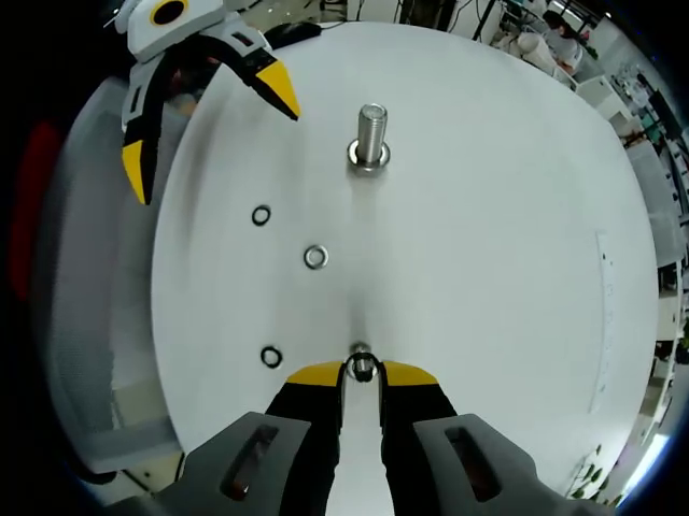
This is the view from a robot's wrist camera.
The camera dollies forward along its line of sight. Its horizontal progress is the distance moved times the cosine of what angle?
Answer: 80°
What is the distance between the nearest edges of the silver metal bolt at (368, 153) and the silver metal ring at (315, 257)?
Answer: 7 centimetres
